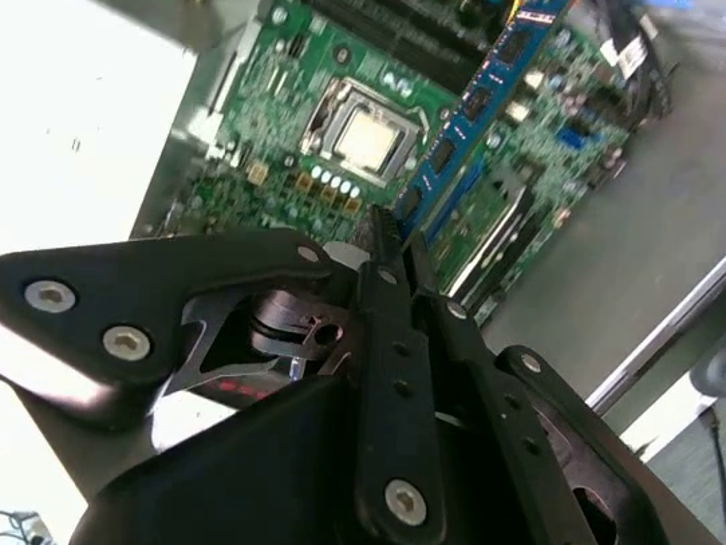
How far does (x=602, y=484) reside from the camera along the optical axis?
0.325ft

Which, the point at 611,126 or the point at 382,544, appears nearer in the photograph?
the point at 382,544

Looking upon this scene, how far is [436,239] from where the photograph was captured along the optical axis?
36.8 centimetres

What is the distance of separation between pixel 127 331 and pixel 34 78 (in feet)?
0.523

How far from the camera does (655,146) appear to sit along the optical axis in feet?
1.099

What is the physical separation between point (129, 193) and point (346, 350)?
149mm

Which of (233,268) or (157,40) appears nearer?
(233,268)

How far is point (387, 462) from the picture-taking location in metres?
0.070

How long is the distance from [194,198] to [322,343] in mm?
273

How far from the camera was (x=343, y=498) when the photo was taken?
0.066 metres

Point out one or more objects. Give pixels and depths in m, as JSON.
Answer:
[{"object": "blue stick", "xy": [482, 98], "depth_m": 0.158}]

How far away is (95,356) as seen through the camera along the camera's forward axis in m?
0.069

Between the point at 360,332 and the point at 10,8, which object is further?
the point at 10,8

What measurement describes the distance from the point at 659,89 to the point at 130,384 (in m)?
0.315

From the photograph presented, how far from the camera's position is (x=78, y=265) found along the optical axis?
0.081 m

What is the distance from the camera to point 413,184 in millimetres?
170

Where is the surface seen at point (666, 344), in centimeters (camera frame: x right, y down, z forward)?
(14.5, 3.5, 25.4)

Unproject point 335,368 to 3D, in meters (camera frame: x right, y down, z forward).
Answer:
(-0.005, 0.019, 0.103)
